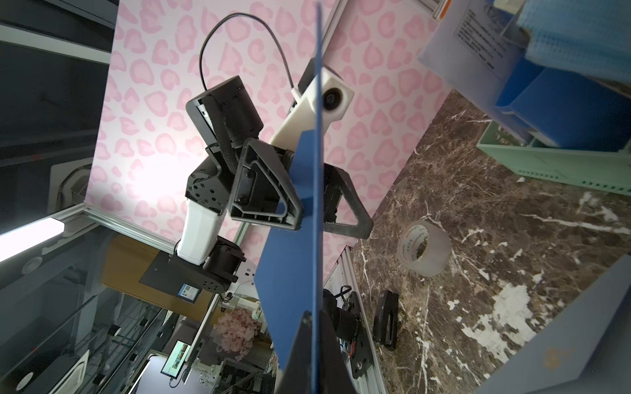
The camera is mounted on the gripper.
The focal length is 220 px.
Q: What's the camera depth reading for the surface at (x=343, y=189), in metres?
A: 0.211 m.
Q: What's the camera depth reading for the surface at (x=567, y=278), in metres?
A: 0.253 m.
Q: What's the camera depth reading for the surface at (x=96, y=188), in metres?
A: 0.783 m.
